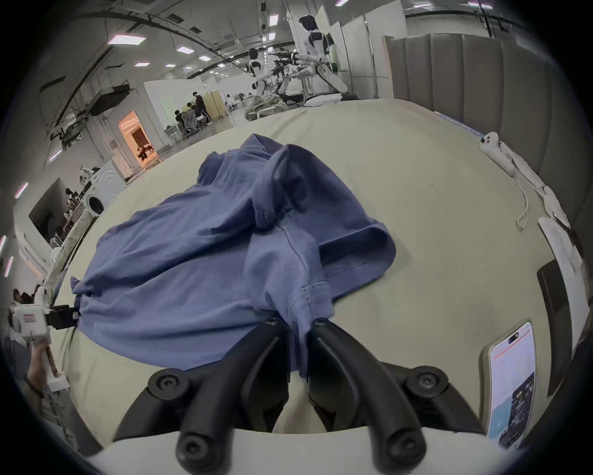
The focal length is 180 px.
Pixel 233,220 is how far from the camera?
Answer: about 5.9 inches
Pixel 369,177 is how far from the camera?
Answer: about 8.0 inches
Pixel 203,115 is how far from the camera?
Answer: about 210.6 inches
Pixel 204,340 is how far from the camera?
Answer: about 4.1 inches
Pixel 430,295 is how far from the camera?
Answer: about 4.0 inches
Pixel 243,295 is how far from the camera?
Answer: about 4.7 inches
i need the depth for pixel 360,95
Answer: about 103.9 inches
